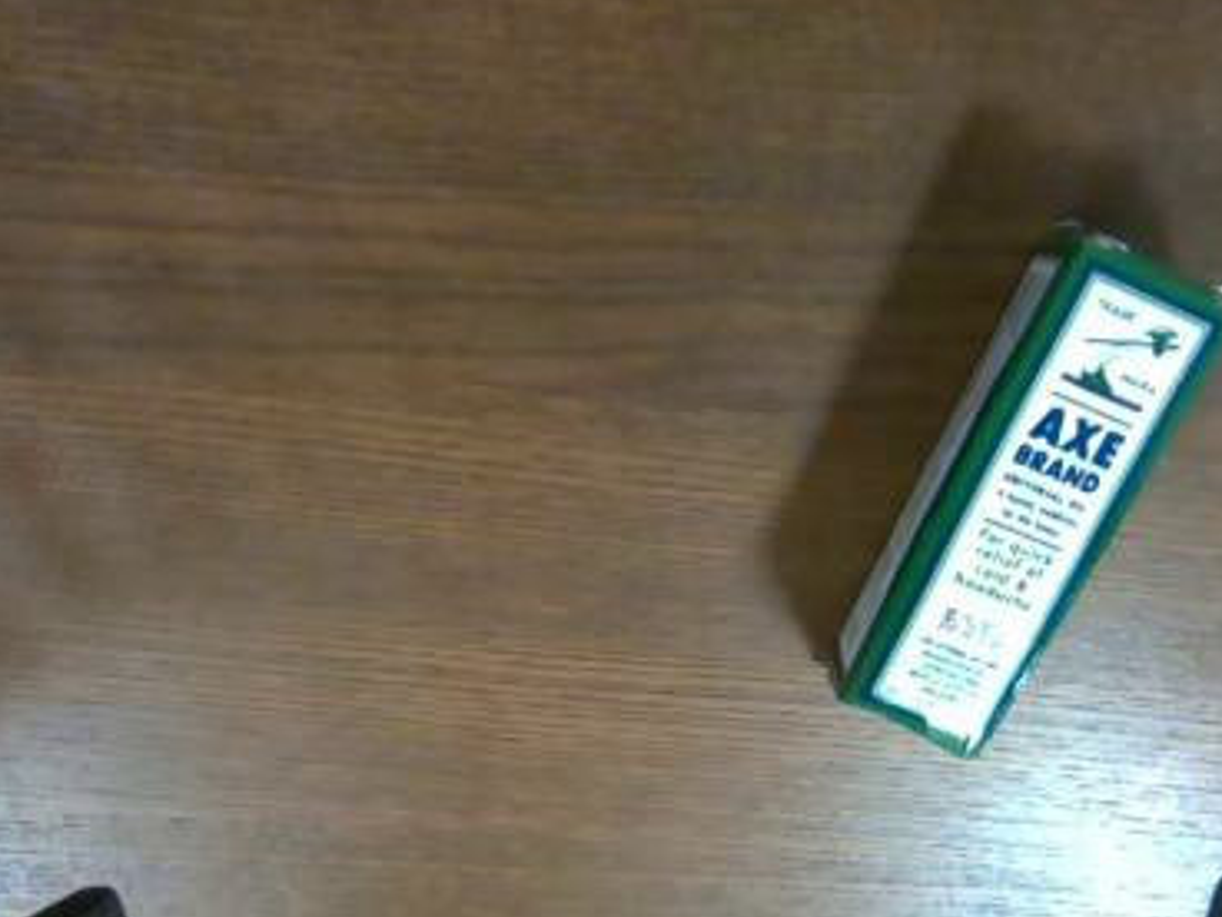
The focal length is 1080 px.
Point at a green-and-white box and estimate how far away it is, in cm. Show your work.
Location: (1114, 330)
Edge pixels: (909, 725), (1147, 265)
Size in pixels = √((1147 − 909)² + (725 − 265)²) = 518 px
Real size ≈ 9.0 cm
Distance from the camera = focal length × real size / size in pixels = 1080 × 9.0 / 518 = 18.8 cm
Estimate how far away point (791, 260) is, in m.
0.198
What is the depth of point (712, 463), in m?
0.211
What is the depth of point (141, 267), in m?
0.193
